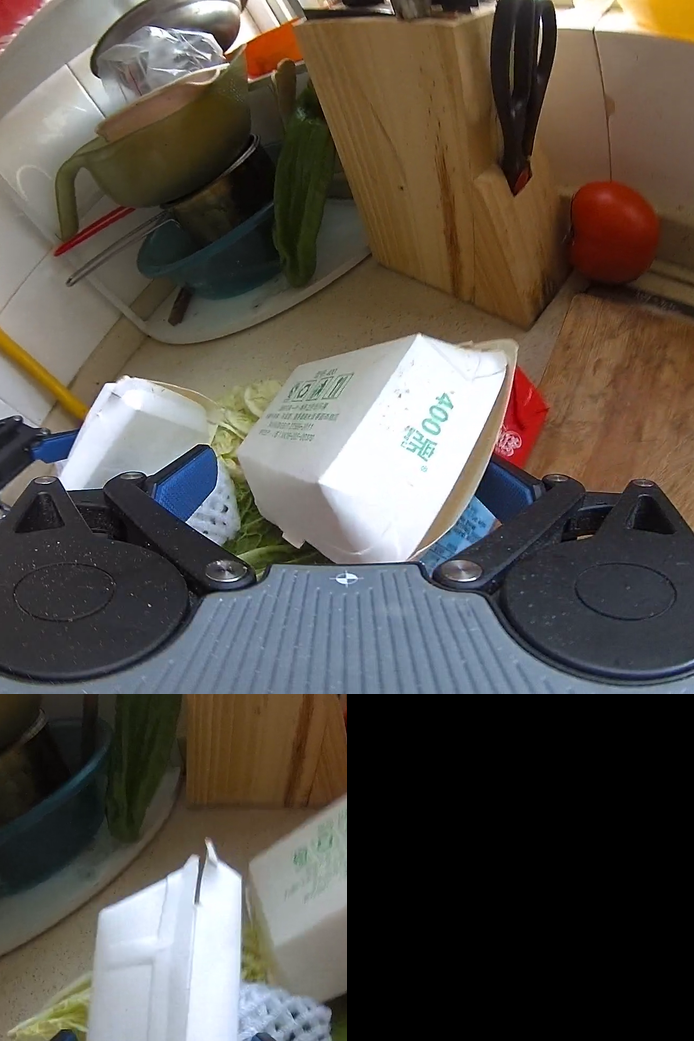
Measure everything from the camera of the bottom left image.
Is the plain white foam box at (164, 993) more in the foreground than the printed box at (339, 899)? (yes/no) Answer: Yes
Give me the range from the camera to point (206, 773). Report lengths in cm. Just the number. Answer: 33.4
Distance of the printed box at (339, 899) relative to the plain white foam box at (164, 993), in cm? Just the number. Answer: 10.7
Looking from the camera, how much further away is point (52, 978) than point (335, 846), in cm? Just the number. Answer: 6.6
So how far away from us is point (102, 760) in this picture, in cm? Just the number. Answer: 28.7
